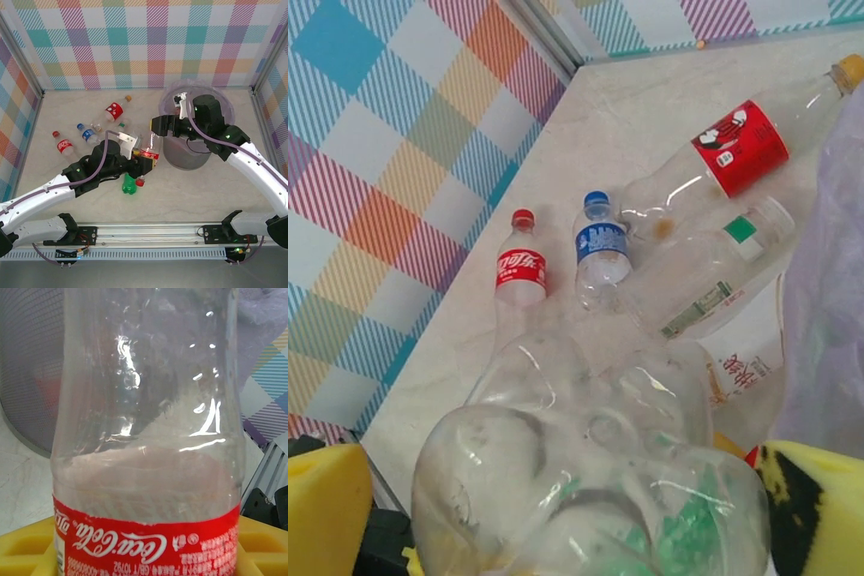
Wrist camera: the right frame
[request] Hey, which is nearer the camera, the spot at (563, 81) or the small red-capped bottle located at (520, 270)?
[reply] the small red-capped bottle located at (520, 270)
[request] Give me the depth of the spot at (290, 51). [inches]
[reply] 22.1in
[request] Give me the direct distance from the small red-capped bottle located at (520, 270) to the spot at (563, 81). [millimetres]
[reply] 457mm
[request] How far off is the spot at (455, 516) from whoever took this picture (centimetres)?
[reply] 8.4cm
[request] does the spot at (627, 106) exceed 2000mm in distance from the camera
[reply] no
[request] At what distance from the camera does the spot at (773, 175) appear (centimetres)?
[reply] 47.2cm
